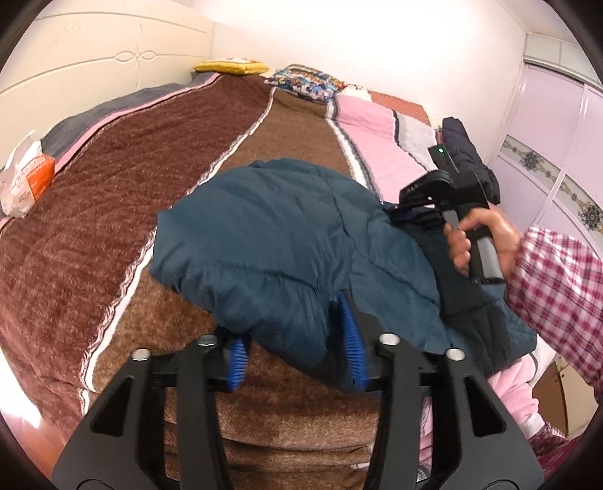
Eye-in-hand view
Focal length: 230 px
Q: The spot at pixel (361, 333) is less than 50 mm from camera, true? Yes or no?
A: No
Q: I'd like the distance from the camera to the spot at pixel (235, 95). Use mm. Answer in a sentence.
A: The distance between the camera and the spot at pixel (235, 95) comes out to 901 mm.
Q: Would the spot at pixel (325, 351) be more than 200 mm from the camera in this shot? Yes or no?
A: No
